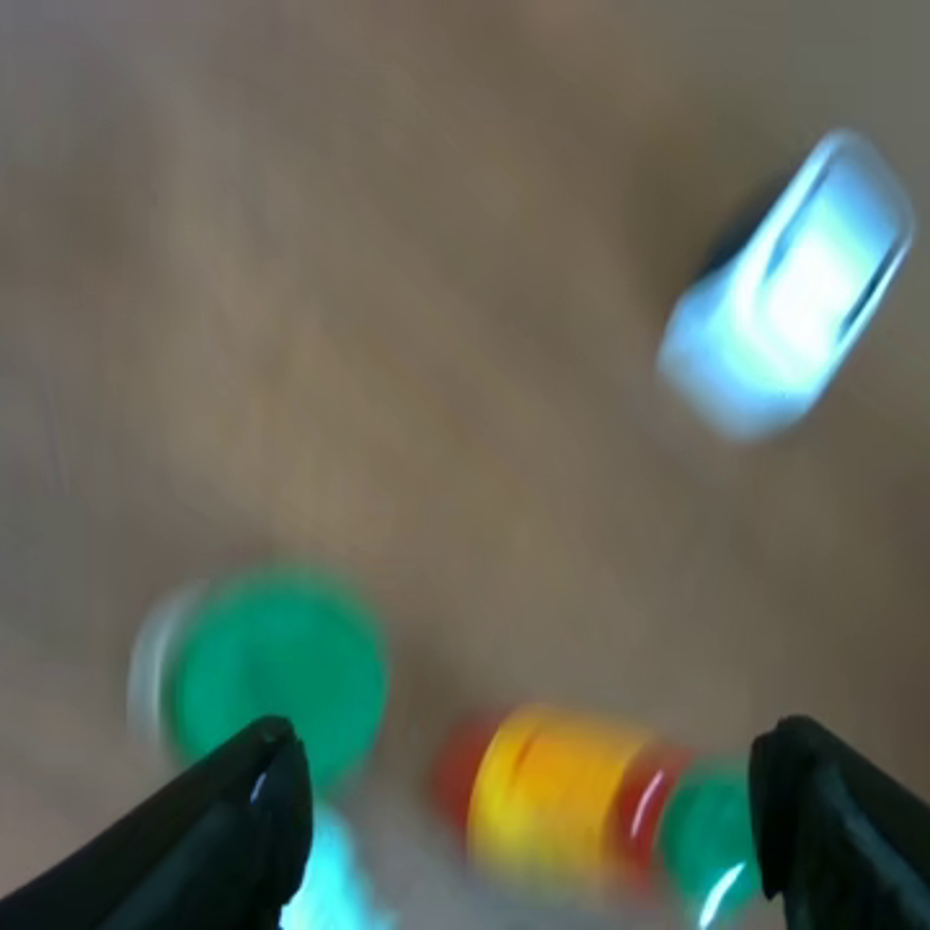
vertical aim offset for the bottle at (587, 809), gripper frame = 16.5 cm down
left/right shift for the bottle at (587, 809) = 1.7 cm to the right
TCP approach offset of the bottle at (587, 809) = 14.0 cm
